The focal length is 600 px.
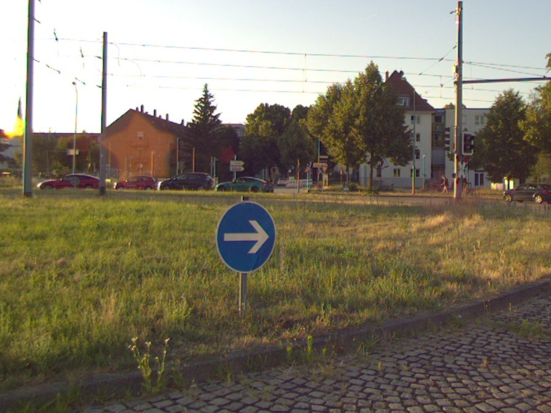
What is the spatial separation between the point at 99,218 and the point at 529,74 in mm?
21582

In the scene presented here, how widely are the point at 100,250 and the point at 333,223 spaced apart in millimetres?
6491

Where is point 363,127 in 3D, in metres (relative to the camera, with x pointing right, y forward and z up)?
(8.32, 55.76, 7.04)

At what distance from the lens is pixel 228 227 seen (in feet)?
17.2

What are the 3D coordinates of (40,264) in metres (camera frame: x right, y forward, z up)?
(-2.73, 7.31, -0.63)

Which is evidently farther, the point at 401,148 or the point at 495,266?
the point at 401,148

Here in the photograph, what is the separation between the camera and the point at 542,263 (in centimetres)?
812

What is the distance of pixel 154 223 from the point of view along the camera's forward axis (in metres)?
11.1

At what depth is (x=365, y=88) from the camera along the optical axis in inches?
2201

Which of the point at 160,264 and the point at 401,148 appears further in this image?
the point at 401,148

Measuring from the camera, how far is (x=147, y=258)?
7578 millimetres

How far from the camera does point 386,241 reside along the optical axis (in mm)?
10255

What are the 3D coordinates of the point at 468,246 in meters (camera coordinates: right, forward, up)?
(3.02, 9.32, -0.60)

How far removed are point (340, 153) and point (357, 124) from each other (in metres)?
6.43

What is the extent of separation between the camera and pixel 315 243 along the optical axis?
9042 millimetres

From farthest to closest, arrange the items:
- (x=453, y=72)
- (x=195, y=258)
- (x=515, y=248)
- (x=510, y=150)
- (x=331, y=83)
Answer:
1. (x=331, y=83)
2. (x=510, y=150)
3. (x=453, y=72)
4. (x=515, y=248)
5. (x=195, y=258)

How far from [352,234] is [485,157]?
2032 inches

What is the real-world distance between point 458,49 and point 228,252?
22959mm

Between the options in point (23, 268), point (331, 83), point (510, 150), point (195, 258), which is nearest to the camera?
point (23, 268)

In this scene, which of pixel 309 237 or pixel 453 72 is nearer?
pixel 309 237

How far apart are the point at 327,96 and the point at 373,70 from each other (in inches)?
474

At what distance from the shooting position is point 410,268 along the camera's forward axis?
7.29 meters

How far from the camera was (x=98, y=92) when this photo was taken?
33.5 metres
